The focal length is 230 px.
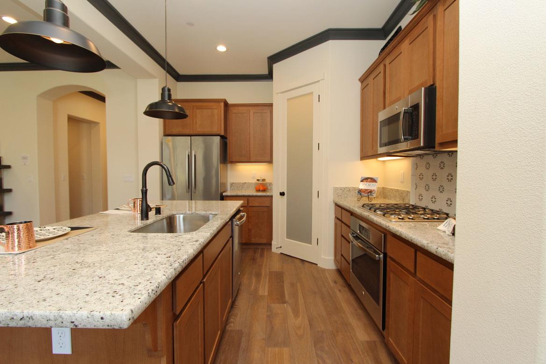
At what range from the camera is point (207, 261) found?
1263 millimetres

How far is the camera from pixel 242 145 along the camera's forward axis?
13.6 feet

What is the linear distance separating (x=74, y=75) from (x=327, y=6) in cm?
390

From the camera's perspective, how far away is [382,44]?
2.91m

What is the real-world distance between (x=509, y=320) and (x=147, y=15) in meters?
3.70

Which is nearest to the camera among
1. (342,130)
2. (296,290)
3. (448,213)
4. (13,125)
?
(448,213)

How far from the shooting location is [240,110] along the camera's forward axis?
4112 mm

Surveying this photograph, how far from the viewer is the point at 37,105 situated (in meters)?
3.59

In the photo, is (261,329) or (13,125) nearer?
(261,329)

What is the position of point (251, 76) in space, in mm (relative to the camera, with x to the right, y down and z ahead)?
(-410, -1998, 4328)

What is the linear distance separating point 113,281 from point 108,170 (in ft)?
12.5

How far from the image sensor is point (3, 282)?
0.65 meters

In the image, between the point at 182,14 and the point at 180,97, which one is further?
the point at 180,97

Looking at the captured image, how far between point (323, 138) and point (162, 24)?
8.09ft

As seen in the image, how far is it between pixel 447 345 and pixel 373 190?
1685 millimetres

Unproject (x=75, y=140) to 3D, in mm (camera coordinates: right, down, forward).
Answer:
(-4466, -937, 5142)

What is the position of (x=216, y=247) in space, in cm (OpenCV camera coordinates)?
(-36, 42, 145)

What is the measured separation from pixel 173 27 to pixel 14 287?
3217 mm

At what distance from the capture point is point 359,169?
295 cm

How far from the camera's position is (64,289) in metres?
0.61

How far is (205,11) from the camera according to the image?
2.58 metres

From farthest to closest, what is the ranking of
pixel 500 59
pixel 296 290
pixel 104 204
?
pixel 104 204, pixel 296 290, pixel 500 59

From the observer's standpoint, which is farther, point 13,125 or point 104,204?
point 104,204
